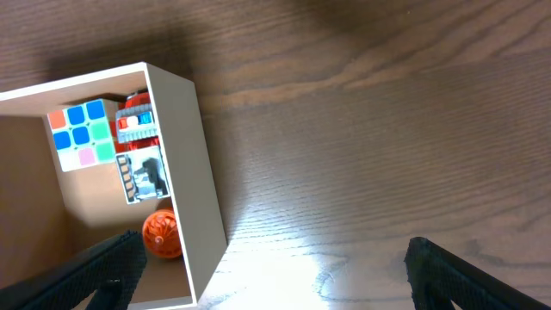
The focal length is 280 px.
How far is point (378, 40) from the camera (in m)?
0.28
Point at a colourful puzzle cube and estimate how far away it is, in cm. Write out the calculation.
Location: (79, 123)
Endpoints: (81, 104), (94, 164)
Span in the image = sqrt((94 - 81)^2 + (164 - 104)^2) = 61 px
Real span ≈ 5.5 cm
Depth = focal length * real span / span in the image = 280 * 5.5 / 61 = 25.2 cm
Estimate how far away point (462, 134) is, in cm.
28.0
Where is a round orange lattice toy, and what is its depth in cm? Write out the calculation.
Location: (159, 231)
Endpoints: (156, 211), (165, 257)
Span in the image = sqrt((165 - 156)^2 + (257 - 211)^2) = 47 px
Real span ≈ 4.7 cm
Depth = focal length * real span / span in the image = 280 * 4.7 / 47 = 28.0 cm
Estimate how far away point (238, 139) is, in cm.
30.0
